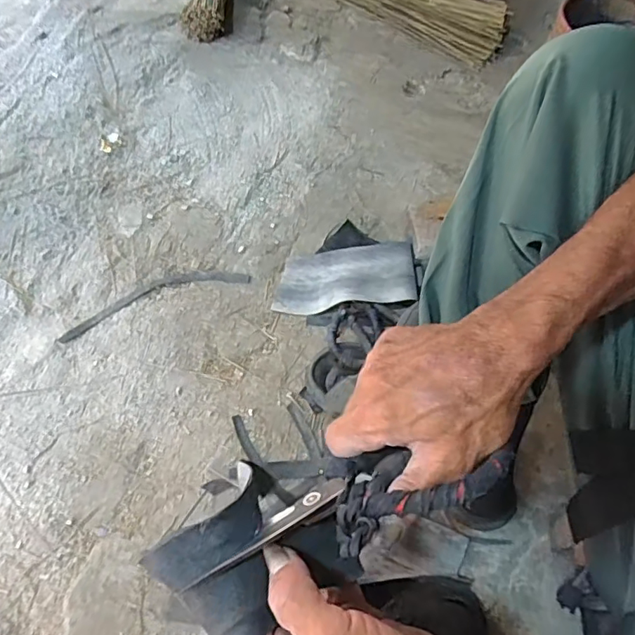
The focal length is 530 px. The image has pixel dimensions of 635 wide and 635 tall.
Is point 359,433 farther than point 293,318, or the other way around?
point 293,318

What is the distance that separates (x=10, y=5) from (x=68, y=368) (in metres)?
1.525

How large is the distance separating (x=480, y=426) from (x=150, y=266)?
0.625 metres

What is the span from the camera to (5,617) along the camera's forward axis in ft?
1.861

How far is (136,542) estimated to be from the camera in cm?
60.0

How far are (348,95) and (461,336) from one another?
816mm

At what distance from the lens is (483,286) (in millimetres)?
454

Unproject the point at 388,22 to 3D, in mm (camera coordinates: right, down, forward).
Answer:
(151, -627, 1112)

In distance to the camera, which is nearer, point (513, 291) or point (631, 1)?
point (513, 291)

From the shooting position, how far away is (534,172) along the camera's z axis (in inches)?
14.62

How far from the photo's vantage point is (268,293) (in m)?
0.779

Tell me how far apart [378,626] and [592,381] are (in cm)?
25.4

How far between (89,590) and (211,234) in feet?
1.643

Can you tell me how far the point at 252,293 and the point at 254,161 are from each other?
272mm

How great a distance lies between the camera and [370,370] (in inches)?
12.75

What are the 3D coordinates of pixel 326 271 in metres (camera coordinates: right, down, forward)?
(0.013, -0.068, 0.773)

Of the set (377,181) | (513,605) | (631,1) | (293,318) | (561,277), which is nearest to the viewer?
(561,277)

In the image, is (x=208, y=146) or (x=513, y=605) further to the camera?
(x=208, y=146)

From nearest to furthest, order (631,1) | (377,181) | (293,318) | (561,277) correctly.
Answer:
1. (561,277)
2. (293,318)
3. (377,181)
4. (631,1)

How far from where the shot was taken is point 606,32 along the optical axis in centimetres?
36.7

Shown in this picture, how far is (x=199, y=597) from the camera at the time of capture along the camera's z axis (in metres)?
0.291

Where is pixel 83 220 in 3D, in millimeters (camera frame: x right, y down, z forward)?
(-369, -152, 838)

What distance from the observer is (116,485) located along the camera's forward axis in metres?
0.636
